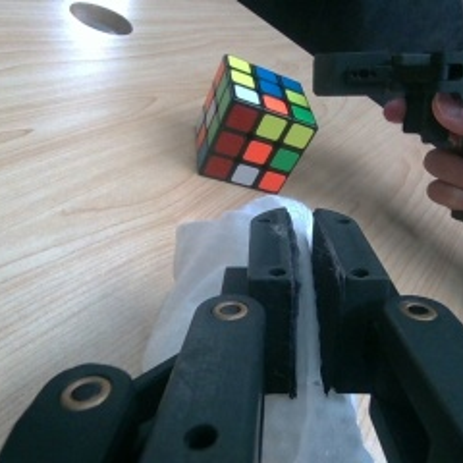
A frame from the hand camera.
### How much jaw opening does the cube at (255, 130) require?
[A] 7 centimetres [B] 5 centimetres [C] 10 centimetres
[A] 7 centimetres

